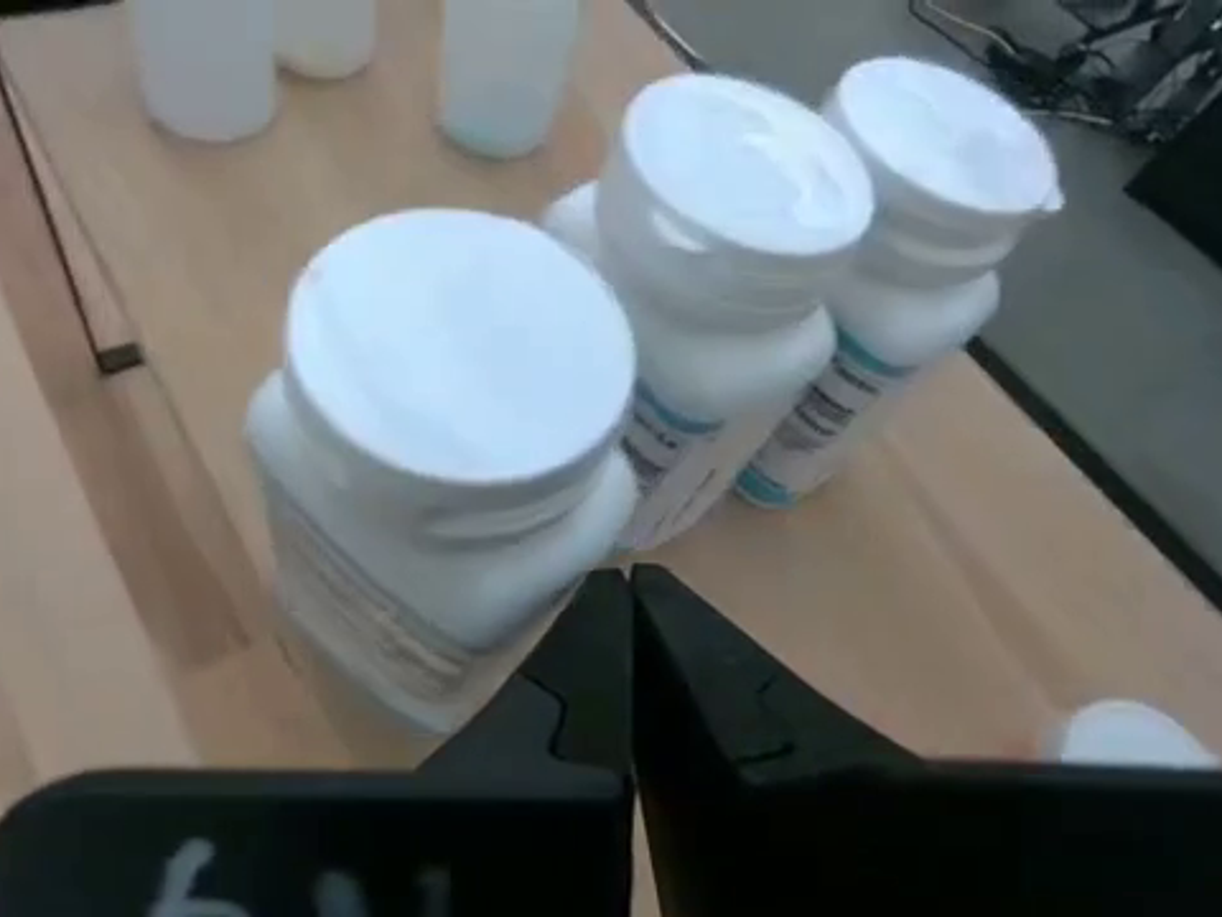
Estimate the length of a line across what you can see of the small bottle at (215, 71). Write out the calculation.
True size ~ 3.2 cm
Endpoints: (138, 71), (273, 71)
Size in pixels = 273 - 138 = 135 px
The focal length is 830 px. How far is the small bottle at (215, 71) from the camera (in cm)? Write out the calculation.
Depth = focal length * true size / size in pixels = 830 * 3.2 / 135 = 19.7 cm
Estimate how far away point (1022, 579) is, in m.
0.193
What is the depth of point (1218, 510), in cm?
156.5
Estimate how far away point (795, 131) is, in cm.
12.4
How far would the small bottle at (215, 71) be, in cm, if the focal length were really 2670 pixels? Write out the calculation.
Depth = focal length * true size / size in pixels = 2670 * 3.2 / 135 = 63.3 cm
